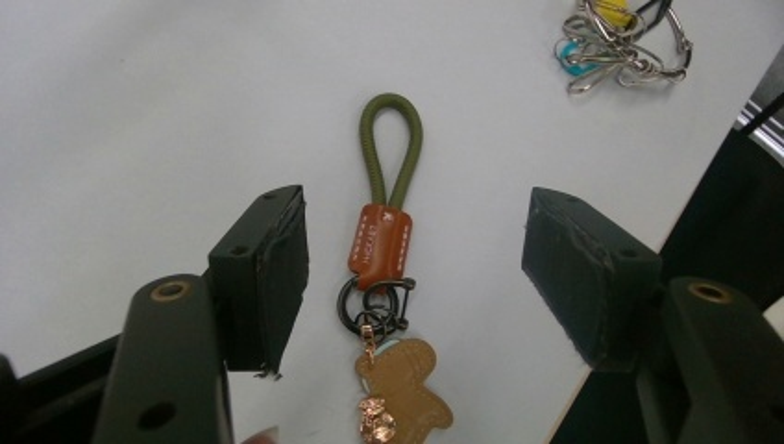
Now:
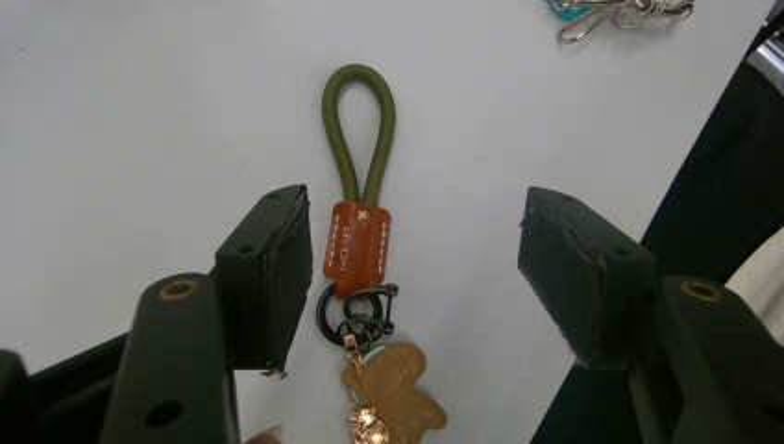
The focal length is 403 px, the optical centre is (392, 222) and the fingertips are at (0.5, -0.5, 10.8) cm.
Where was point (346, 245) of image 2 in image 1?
[370, 241]
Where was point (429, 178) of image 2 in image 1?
[450, 193]
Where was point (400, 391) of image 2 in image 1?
[409, 386]
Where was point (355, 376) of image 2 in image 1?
[369, 365]
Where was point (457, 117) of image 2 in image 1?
[477, 145]
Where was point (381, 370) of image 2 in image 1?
[393, 363]
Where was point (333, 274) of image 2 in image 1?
[357, 267]
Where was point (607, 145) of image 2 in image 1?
[613, 182]
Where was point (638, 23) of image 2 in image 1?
[639, 82]
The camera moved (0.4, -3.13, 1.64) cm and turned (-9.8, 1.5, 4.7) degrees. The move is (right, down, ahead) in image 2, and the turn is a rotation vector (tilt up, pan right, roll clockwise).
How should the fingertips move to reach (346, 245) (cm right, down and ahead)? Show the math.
In image 1: (370, 241)
Lens distortion: small
Corrected for the turn = (370, 241) rotated by (9.8, -1.5, -4.7) degrees = (358, 174)
Parallax in y = 174 - 245 = -71 px
Pixels from centre = 174 - 222 = -48 px
Depth = (focal length * move down - pixels from centre * move ahead) / parallax = (403 * (-3.13) - (-48) * 1.64) / (-71) = (-1261.39 - (-78.72)) / (-71) = -1182.67 / (-71) = 16.7 cm
Right of the camera = (x - centre x) * depth / focal length = (346 - 392) * 16.7 / 403 = -1.9 cm
Down from the camera = (y - centre y) * depth / focal length = (245 - 222) * 16.7 / 403 = 1.0 cm
Offset = (right, down, depth) - fingertips = (-1.9, 1.0, 16.7) - (0.5, -0.5, 10.8) = (-2.4, 1.5, 5.9) cm
Is that point where the fingertips would close? no
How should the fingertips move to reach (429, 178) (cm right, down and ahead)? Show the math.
In image 1: (450, 193)
Lens distortion: small
Corrected for the turn = (450, 193) rotated by (9.8, -1.5, -4.7) degrees = (435, 118)
Parallax in y = 118 - 178 = -60 px
Pixels from centre = 118 - 222 = -104 px
Depth = (focal length * move down - pixels from centre * move ahead) / parallax = (403 * (-3.13) - (-104) * 1.64) / (-60) = (-1261.39 - (-170.56)) / (-60) = -1090.83 / (-60) = 18.2 cm
Right of the camera = (x - centre x) * depth / focal length = (429 - 392) * 18.2 / 403 = 1.7 cm
Down from the camera = (y - centre y) * depth / focal length = (178 - 222) * 18.2 / 403 = -2.0 cm
Offset = (right, down, depth) - fingertips = (1.7, -2.0, 18.2) - (0.5, -0.5, 10.8) = (1.2, -1.5, 7.4) cm
Is that point where the fingertips would close? no
